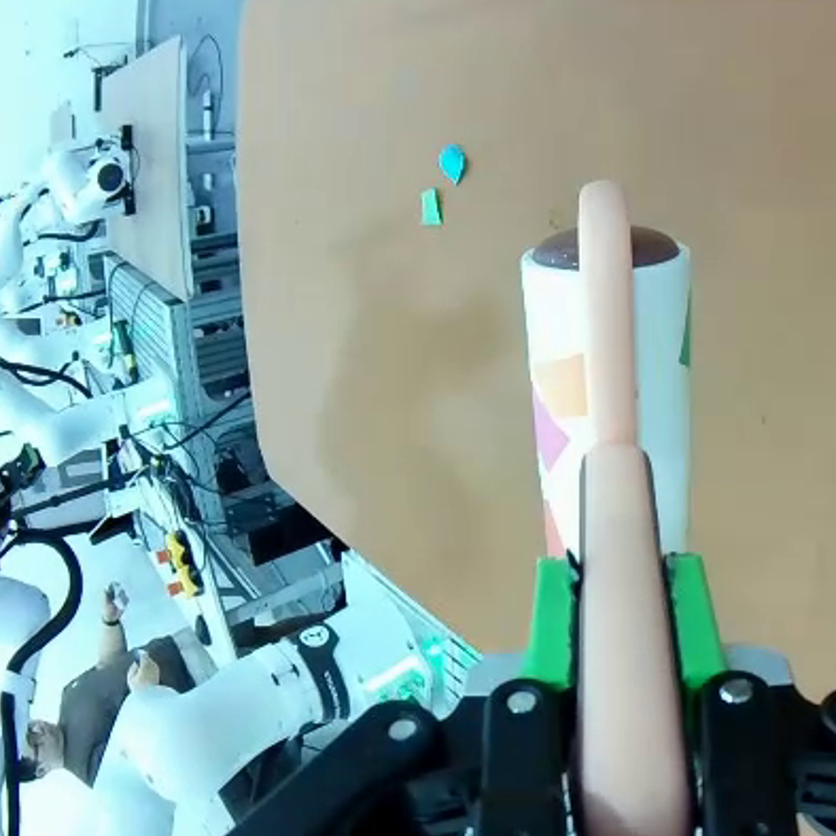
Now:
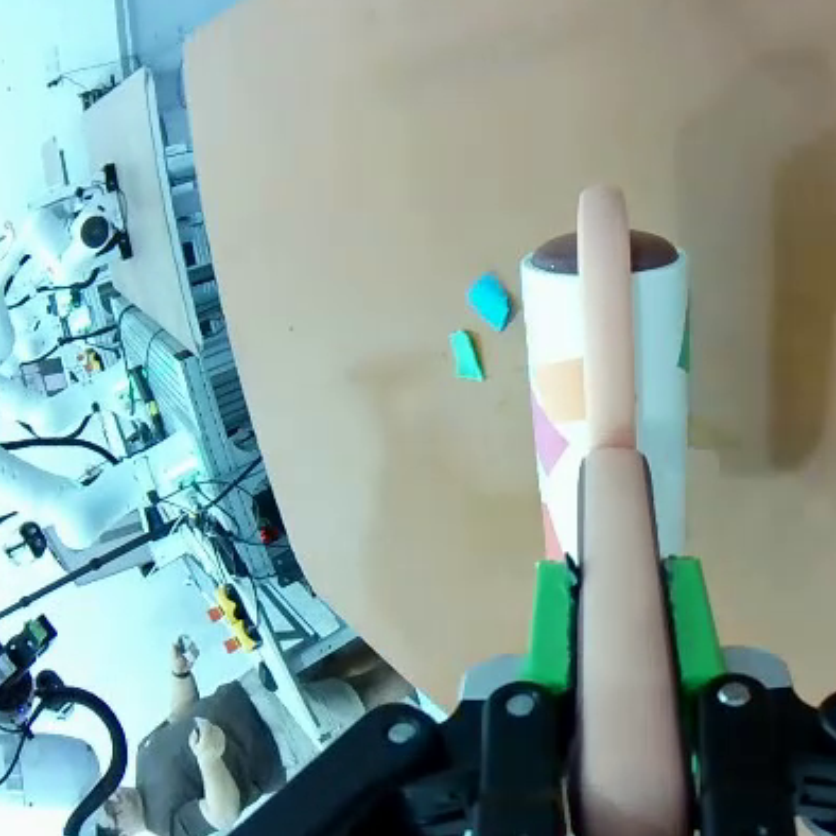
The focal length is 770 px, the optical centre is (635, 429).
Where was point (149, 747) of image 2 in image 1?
[75, 689]
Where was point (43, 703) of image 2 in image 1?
[17, 539]
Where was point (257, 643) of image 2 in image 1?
[200, 590]
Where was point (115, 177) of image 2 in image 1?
[131, 137]
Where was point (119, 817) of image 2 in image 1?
[40, 749]
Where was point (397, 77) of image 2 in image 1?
[415, 21]
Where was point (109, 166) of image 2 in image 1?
[126, 127]
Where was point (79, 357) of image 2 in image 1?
[58, 320]
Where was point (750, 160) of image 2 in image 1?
[612, 57]
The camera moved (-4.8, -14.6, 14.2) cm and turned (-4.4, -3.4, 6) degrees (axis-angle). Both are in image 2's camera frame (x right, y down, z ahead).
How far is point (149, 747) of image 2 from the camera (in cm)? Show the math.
In image 1: (75, 689)
Lens distortion: too large to triangulate
Estimated depth ≈ 208.5 cm
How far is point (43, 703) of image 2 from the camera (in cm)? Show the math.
In image 1: (17, 539)
Lens distortion: too large to triangulate
Estimated depth ≈ 62.9 cm
